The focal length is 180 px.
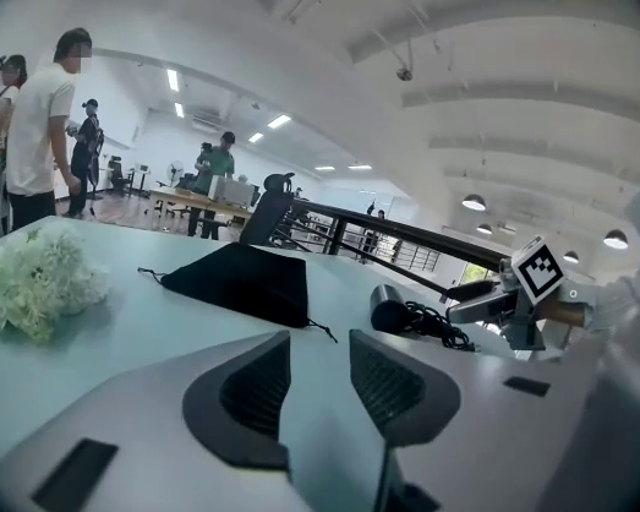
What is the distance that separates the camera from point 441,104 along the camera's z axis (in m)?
2.359

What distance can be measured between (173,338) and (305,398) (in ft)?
0.524

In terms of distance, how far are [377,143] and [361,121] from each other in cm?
54.3

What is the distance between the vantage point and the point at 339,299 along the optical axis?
433mm

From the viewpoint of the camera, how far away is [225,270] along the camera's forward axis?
354 mm

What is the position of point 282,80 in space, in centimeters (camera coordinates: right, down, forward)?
(-48.5, -220.3, 173.3)

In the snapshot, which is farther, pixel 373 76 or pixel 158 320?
pixel 373 76

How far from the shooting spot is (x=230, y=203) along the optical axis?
177.0 centimetres

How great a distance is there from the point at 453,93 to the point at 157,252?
4.056 metres

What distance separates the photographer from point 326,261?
0.748 meters

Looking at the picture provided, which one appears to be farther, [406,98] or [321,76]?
[406,98]

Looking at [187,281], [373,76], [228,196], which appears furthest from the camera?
[373,76]

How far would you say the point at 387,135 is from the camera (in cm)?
302.3

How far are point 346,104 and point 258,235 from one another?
8.615ft

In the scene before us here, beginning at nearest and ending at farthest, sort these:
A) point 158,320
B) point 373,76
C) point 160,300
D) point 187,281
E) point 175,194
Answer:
point 158,320, point 160,300, point 187,281, point 175,194, point 373,76

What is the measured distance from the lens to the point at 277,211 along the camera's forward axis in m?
1.154

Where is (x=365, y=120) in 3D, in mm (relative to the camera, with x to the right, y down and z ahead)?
(772, -2286, 2628)

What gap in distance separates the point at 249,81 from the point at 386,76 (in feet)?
7.675

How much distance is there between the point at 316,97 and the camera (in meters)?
2.054

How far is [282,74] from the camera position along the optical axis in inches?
66.87

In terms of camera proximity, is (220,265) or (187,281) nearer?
(187,281)

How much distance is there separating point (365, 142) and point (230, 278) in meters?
3.303

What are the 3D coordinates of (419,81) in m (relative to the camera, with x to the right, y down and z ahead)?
(1.677, -2.901, 2.113)
